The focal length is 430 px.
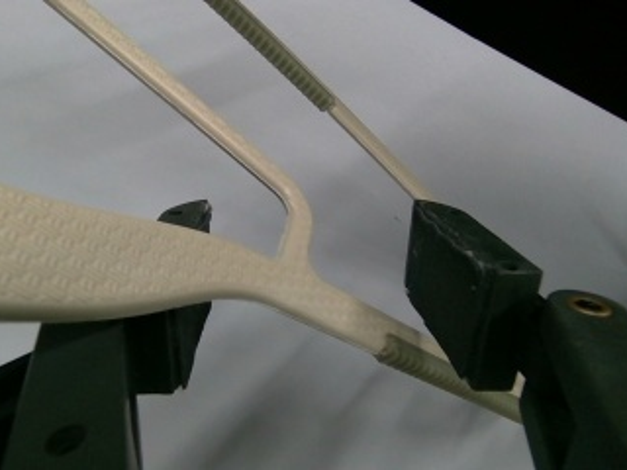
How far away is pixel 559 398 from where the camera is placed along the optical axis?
0.075m

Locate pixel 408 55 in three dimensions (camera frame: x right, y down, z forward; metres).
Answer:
(0.077, -0.147, 0.355)

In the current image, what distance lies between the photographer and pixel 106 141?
195 millimetres

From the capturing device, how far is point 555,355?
70 millimetres

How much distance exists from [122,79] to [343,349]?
0.185m

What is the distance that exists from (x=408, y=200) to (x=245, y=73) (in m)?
0.129

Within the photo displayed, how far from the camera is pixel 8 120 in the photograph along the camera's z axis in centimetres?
18.4

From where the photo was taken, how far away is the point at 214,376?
0.145 m

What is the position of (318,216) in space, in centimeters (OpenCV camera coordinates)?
(0.2, -0.9, 20.9)

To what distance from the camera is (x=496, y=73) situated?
38.7cm

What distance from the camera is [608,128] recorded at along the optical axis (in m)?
0.384

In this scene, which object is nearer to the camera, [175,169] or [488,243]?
[488,243]

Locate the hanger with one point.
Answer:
(163, 265)

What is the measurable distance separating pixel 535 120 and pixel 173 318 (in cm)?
36.0

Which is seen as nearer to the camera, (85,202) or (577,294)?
(577,294)

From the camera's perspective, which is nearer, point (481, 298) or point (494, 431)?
point (481, 298)

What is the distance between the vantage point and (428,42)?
38.4 centimetres

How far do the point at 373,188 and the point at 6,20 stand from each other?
0.227 metres
